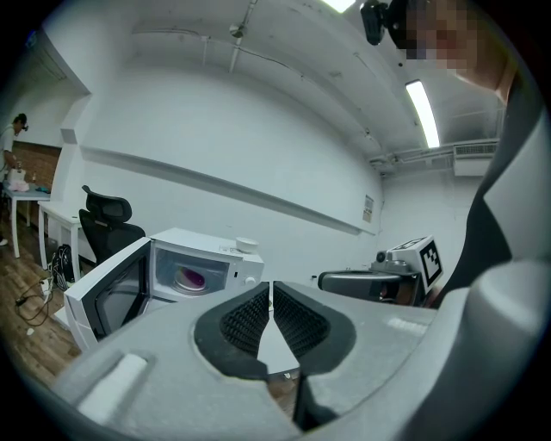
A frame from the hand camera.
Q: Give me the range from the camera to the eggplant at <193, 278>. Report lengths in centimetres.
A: ~51.9 centimetres
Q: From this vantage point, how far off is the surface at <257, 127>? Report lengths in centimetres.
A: ~144.3 centimetres
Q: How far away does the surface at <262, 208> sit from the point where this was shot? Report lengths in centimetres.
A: ~168.1 centimetres
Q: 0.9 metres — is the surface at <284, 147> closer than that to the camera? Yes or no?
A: no
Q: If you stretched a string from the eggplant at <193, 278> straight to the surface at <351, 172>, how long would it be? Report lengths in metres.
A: ~2.833 metres
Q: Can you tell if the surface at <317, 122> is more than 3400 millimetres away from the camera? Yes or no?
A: no
